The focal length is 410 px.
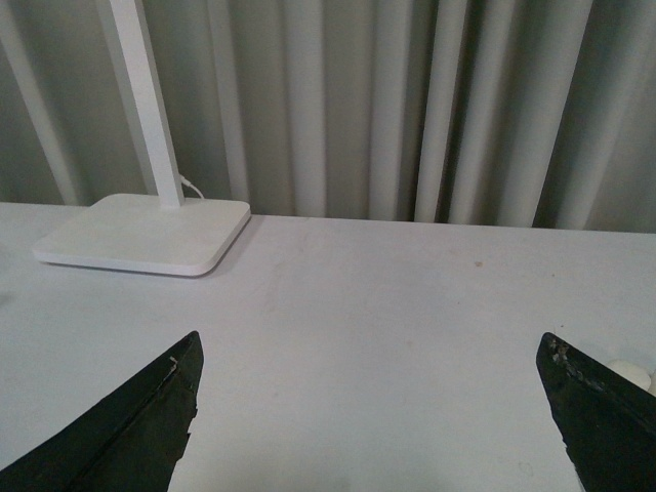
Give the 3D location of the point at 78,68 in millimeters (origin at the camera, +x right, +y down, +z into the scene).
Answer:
(-329, -241, 532)

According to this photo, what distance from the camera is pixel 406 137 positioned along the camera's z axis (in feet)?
1.702

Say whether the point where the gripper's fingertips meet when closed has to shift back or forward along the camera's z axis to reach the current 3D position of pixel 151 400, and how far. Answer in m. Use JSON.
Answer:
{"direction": "back", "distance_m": 0.025}

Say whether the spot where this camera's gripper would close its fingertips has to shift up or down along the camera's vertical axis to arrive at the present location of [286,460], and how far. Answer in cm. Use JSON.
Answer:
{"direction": "down", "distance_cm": 10.8}

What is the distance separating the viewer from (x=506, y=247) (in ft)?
1.582

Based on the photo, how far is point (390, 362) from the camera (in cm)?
32.3

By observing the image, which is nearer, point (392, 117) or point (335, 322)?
point (335, 322)

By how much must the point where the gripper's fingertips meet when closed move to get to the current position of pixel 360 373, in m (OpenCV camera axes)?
(0.017, 0.072, 0.213)

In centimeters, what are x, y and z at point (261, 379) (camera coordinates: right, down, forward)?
(-5.0, 9.7, 30.7)

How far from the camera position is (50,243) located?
1.471 ft

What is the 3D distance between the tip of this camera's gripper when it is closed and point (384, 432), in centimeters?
19.8

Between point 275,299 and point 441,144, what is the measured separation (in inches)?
10.90

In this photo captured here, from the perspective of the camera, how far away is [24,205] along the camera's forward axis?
1.866 feet

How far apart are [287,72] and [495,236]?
32.6cm

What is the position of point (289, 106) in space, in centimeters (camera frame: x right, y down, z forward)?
(-4.9, -18.4, 51.6)

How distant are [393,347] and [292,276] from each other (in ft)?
0.449

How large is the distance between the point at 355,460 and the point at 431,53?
0.433 metres

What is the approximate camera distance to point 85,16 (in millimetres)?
498

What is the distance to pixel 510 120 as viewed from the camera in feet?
1.605

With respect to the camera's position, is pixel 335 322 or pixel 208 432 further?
pixel 335 322

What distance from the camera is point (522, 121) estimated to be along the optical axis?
1.566 ft

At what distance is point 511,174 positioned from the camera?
50.8 centimetres

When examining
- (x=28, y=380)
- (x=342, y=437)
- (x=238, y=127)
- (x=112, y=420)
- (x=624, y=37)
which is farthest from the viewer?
(x=238, y=127)

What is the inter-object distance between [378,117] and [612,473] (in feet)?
1.557

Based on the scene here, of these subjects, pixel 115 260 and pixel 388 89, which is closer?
pixel 115 260

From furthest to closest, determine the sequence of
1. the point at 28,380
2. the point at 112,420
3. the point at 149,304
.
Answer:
the point at 149,304, the point at 28,380, the point at 112,420

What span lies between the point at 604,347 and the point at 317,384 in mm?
242
